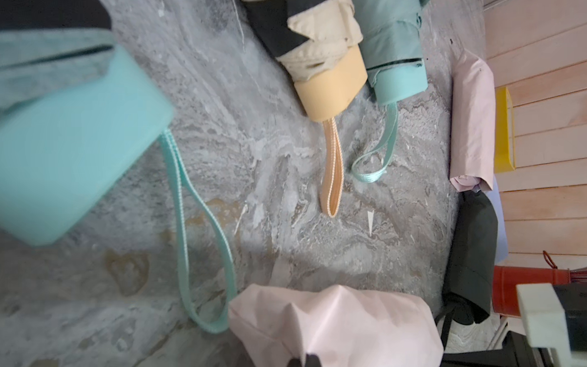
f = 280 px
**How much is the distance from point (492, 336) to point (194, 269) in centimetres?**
about 60.5 cm

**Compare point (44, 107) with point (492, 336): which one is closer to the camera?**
point (44, 107)

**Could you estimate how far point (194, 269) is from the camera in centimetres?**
about 11.3 cm

